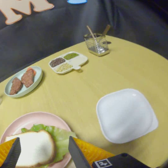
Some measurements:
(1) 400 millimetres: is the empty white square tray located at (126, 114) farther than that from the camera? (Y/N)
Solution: N
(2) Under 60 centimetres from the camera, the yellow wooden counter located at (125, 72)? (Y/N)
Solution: Y
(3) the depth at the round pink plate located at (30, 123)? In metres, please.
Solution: 0.232 metres
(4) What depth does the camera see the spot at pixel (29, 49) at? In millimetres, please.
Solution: 632 millimetres
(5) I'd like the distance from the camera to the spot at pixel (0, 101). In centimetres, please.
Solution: 35.2 centimetres
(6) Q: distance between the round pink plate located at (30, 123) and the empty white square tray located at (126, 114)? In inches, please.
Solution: 9.8 inches
